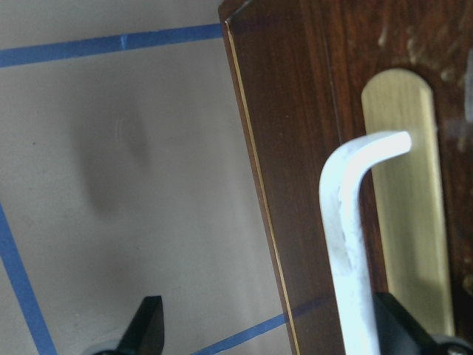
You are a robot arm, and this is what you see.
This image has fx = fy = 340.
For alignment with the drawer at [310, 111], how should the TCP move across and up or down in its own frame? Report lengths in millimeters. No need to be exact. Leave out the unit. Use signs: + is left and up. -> (-24, 89)
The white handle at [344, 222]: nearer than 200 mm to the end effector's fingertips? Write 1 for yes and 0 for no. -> 1
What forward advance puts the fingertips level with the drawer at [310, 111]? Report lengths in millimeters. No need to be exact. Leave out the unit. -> 23
